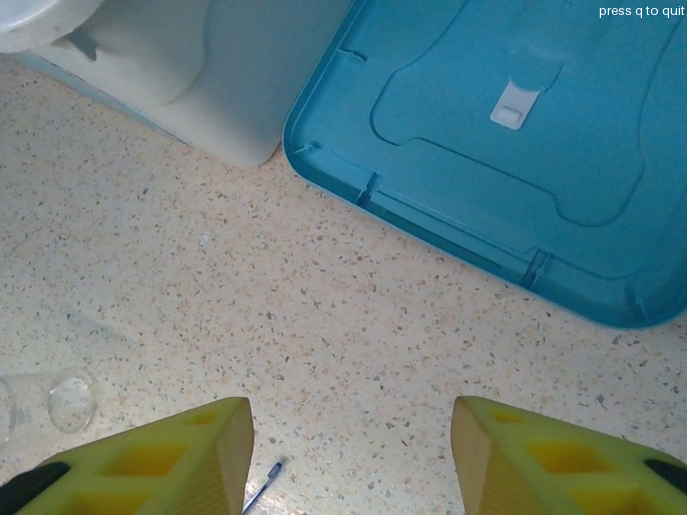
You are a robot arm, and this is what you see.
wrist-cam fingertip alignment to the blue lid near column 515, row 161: 3.8 inches to the right; 0.7 inches up
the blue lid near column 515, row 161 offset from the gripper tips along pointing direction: 6.9 inches
